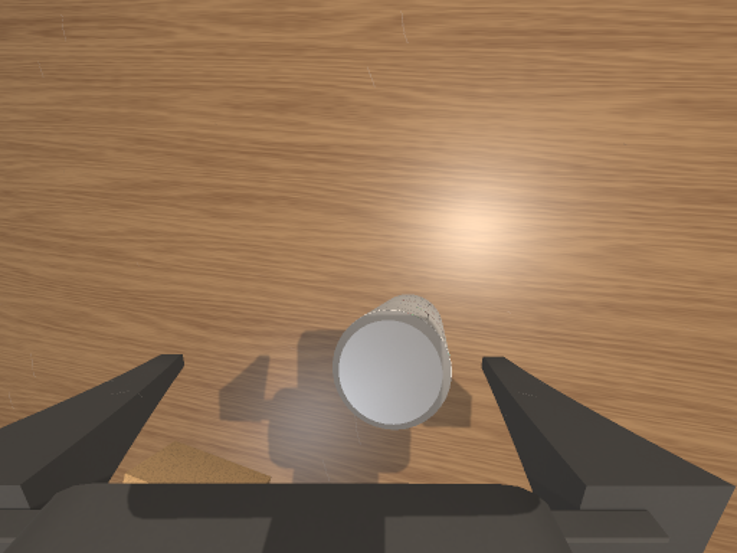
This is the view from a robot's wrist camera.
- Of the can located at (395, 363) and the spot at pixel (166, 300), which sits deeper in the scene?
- The spot at pixel (166, 300).
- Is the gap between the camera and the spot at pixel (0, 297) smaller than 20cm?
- No.
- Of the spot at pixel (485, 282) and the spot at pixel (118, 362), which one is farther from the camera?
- The spot at pixel (118, 362).
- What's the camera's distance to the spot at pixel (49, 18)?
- About 34.4cm.
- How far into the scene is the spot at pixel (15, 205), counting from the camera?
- About 35.3cm.
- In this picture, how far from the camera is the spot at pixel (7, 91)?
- About 35.3cm.
